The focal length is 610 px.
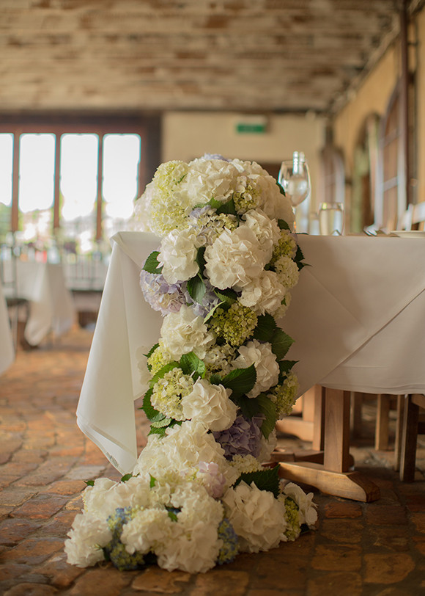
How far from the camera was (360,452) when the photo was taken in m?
2.33

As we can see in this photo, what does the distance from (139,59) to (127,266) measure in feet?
20.6

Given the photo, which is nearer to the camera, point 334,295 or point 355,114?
point 334,295

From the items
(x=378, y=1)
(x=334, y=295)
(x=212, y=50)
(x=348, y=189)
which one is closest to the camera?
(x=334, y=295)

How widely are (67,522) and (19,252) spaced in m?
5.13

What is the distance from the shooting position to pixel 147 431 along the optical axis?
2.57 m

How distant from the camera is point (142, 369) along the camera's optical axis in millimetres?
1604

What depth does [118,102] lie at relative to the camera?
9.11 metres

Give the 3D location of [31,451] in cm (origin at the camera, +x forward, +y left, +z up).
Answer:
(232, 69, -58)

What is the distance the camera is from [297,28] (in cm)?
612

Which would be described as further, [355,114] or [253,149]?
[253,149]

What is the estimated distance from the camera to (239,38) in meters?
6.44

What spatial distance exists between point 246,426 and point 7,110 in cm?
929

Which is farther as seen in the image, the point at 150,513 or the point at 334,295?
the point at 334,295

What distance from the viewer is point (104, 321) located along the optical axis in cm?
159

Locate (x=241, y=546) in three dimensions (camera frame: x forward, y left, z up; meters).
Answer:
(1.40, -0.07, -0.57)

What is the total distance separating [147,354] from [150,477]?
324 mm

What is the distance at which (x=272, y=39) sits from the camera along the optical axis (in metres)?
6.41

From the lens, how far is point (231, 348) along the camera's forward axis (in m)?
1.49

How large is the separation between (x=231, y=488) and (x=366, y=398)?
51.6 inches

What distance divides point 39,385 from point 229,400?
255 centimetres

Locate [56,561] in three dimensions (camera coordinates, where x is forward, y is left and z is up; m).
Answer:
(1.34, 0.34, -0.58)

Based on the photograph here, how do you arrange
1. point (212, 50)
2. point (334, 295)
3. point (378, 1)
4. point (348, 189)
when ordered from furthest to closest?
1. point (348, 189)
2. point (212, 50)
3. point (378, 1)
4. point (334, 295)
